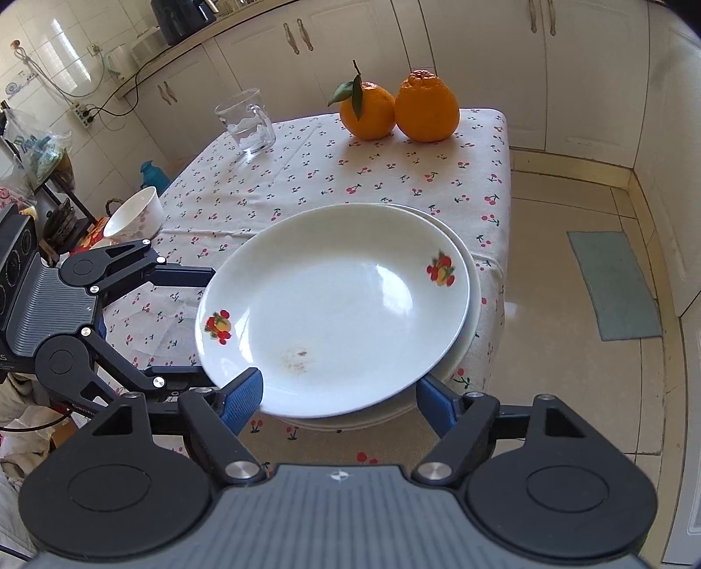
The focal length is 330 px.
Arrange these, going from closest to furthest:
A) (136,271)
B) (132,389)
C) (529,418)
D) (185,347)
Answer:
(529,418), (132,389), (136,271), (185,347)

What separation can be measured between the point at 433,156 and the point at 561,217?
813 millimetres

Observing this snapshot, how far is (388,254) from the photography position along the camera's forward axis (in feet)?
0.71

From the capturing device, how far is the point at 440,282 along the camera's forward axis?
0.18 metres

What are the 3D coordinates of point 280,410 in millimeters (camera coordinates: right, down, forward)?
(-29, 54, 152)

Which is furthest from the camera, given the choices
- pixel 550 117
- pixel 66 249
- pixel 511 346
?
pixel 66 249

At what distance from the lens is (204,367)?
17.5cm

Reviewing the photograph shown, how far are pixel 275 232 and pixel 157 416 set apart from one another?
177 mm

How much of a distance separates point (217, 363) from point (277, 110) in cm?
136.9

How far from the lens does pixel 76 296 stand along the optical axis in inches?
6.89

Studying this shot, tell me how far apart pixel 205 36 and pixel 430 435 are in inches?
59.16

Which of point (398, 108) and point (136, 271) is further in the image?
point (398, 108)

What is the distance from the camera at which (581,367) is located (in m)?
0.62

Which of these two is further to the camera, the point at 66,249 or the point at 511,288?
the point at 66,249

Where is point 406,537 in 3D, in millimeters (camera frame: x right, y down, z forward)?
(10, 36, 40)

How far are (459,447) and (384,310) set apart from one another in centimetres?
13.5

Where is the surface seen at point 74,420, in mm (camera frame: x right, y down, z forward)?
(-321, 144, 276)

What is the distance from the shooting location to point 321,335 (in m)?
0.20

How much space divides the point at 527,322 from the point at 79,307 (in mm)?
868

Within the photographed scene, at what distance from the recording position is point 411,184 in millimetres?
319

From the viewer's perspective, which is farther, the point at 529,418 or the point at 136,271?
the point at 136,271

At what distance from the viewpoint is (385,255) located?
218 millimetres

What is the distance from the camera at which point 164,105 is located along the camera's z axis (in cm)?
133.7
